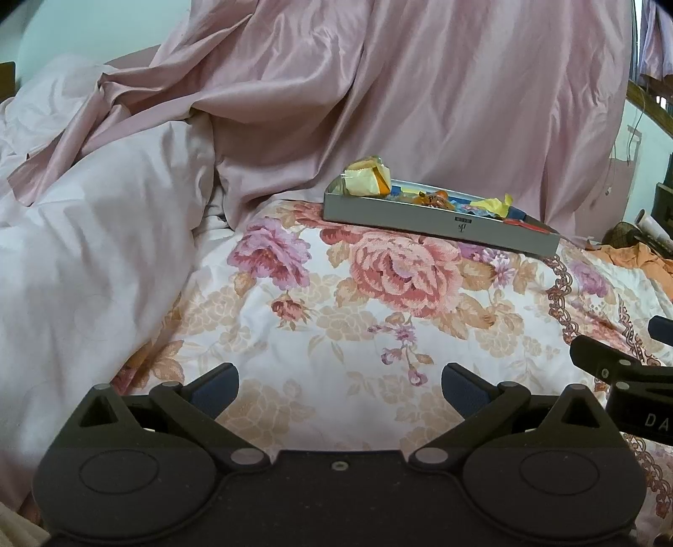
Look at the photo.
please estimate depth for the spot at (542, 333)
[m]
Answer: 0.364 m from the camera.
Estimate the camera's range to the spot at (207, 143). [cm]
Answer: Somewhere near 36.7 cm.
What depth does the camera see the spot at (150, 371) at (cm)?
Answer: The depth is 24.5 cm.
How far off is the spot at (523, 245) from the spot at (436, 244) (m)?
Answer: About 0.132 m apart.
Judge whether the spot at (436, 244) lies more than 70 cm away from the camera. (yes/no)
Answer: no
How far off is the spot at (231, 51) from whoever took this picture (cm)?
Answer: The depth is 40.6 cm.
